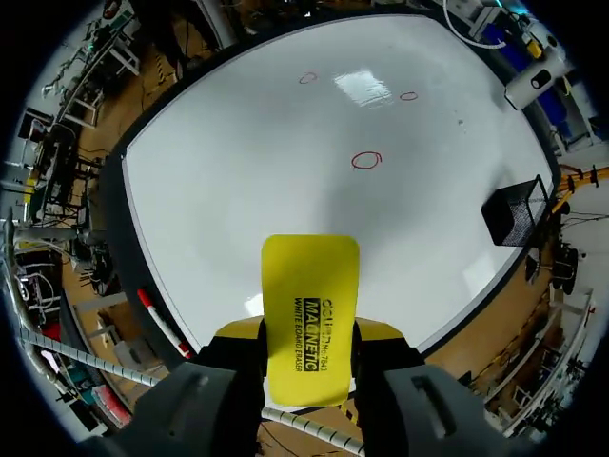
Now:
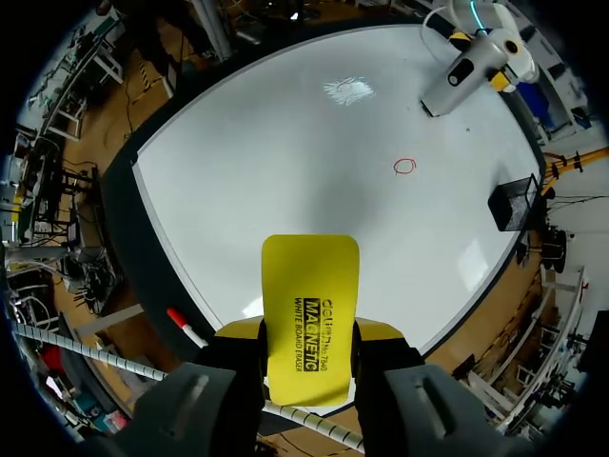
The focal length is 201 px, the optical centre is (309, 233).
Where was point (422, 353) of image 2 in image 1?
hidden
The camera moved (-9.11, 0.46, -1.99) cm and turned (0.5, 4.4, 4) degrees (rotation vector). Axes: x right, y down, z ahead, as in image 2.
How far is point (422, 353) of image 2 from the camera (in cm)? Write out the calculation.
Match in image 1: hidden, so can't triangulate
Depth ~ 25.1 cm
